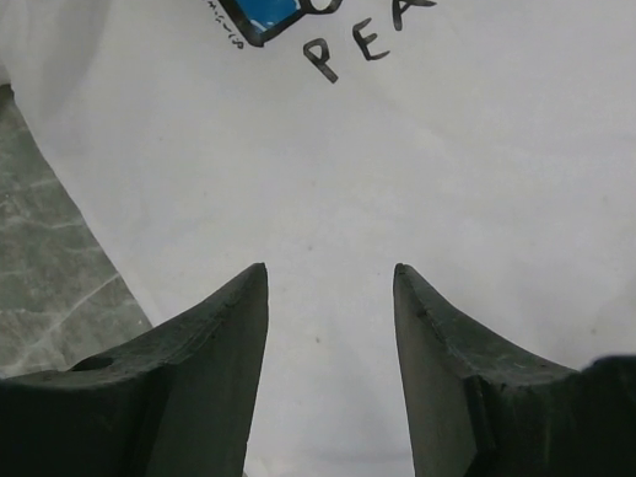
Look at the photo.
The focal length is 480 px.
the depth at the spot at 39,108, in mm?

299 mm

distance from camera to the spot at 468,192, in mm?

264 mm

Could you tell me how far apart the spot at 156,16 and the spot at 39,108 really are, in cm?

9.1 cm

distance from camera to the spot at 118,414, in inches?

2.2 in

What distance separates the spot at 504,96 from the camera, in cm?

26.0 cm

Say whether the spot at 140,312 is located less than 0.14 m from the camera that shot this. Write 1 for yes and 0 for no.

0

